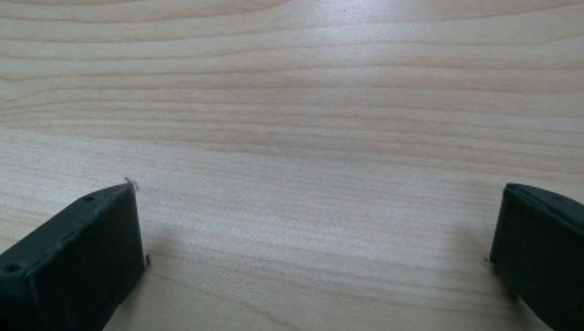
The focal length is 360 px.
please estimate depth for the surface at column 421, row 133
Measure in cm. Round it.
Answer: About 12 cm
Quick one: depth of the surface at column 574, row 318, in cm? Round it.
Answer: About 7 cm
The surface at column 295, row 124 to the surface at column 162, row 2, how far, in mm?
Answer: About 79 mm
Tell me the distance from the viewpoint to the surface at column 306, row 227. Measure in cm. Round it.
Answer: About 10 cm
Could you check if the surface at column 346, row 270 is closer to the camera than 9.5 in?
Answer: Yes
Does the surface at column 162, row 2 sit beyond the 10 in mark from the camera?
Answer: No
